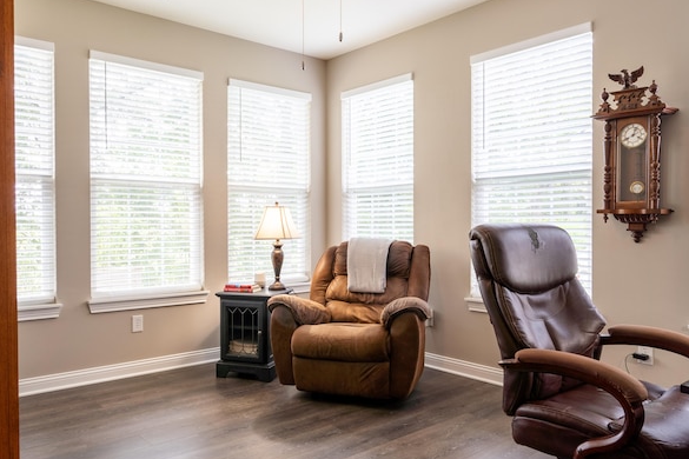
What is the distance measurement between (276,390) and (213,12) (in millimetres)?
2815

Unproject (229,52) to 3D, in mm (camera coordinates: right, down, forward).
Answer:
(-976, -1497, 4411)

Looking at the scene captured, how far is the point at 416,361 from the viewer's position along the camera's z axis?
10.4ft

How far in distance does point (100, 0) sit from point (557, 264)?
11.5 feet

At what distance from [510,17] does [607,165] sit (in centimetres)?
131

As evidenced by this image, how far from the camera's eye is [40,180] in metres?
3.48

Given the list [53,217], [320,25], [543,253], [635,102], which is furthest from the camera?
[320,25]

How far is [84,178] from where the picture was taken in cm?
367

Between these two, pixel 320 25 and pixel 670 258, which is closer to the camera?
pixel 670 258

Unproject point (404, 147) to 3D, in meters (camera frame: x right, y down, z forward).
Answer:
(0.50, -0.69, 4.42)

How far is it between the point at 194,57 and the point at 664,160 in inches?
134

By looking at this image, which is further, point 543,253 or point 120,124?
point 120,124

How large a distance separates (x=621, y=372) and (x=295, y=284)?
348cm

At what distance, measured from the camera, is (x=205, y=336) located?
4.31 metres

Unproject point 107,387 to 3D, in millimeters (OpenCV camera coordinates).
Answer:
(-1649, 1103, 3582)

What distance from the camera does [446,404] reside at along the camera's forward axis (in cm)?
329

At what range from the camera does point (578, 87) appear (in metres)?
3.31

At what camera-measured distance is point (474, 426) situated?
115 inches

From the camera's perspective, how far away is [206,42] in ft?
14.0

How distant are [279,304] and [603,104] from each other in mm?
2296

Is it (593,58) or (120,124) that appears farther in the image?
(120,124)

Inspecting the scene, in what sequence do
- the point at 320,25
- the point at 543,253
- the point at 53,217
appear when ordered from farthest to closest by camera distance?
1. the point at 320,25
2. the point at 53,217
3. the point at 543,253

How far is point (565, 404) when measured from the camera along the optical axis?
5.95ft
